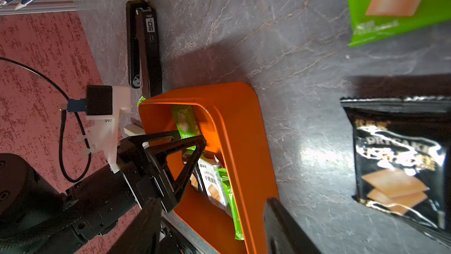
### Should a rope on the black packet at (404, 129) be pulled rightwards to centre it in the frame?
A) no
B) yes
A

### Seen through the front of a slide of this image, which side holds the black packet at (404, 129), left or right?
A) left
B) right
B

